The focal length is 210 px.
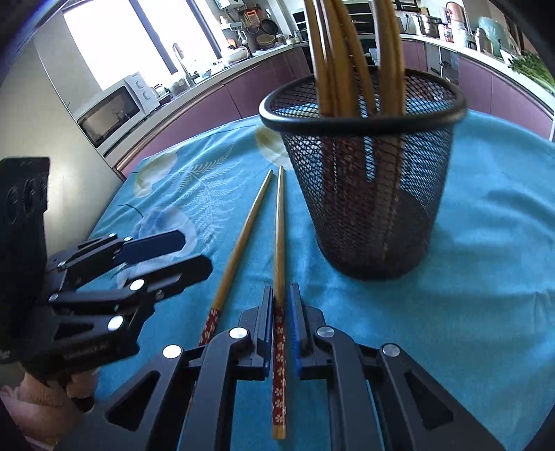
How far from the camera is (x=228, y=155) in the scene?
0.27m

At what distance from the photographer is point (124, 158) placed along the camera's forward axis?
1.719 ft

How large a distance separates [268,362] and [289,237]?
9.8 centimetres

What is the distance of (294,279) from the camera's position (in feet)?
0.44

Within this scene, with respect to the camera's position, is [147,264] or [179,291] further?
[147,264]

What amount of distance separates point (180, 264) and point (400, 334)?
0.13 metres

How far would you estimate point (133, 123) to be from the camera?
666 mm

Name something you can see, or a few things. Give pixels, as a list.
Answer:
- black wire-mesh cup (367, 180)

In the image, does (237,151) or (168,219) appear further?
(237,151)

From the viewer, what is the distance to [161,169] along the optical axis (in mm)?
345

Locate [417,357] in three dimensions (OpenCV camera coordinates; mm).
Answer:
(72, 61, 80)

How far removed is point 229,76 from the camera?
34.93 inches

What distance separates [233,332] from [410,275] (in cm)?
10.2

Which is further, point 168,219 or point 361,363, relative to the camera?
point 168,219

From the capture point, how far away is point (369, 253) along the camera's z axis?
103mm

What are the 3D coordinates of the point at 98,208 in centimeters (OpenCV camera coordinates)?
(-46.3, -8.1, 39.7)

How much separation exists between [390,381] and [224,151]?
0.30m

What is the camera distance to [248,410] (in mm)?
92
